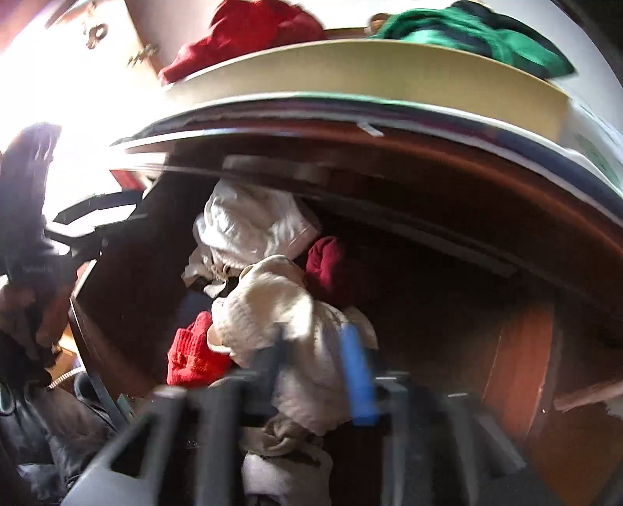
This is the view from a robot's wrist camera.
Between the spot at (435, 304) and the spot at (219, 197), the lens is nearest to the spot at (435, 304).
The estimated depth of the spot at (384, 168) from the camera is 9.8 cm.
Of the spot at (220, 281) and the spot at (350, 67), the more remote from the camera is the spot at (220, 281).
